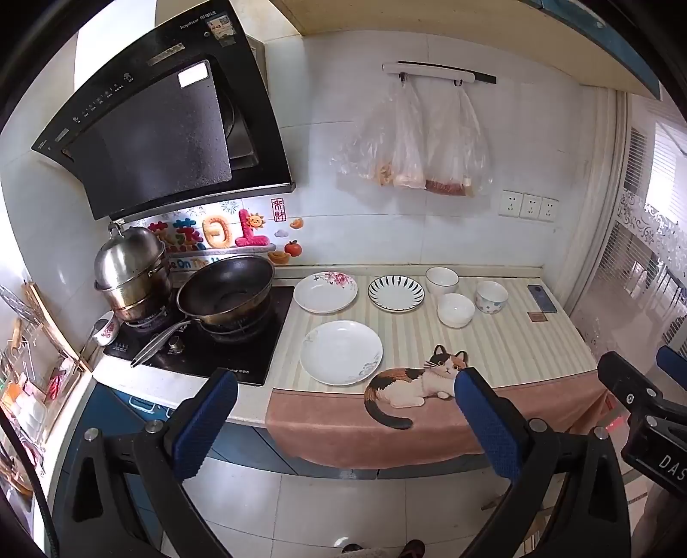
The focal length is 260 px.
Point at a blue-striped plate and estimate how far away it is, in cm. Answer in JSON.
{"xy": [396, 293], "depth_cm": 82.3}
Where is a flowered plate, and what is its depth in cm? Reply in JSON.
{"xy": [325, 292], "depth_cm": 85.0}
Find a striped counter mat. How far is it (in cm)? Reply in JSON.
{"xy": [515, 344], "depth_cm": 61.6}
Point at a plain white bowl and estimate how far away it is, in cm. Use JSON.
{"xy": [456, 310], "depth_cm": 70.4}
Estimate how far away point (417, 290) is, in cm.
81.8
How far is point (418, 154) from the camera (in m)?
0.565
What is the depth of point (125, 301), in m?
0.604
